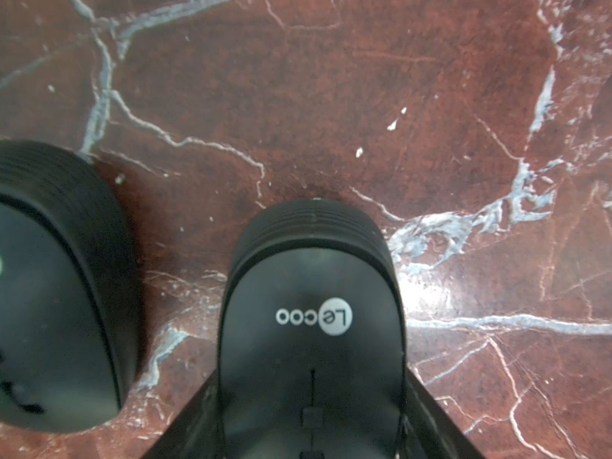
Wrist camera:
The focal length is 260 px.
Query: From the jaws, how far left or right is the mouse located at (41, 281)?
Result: 7.6 cm to the left.
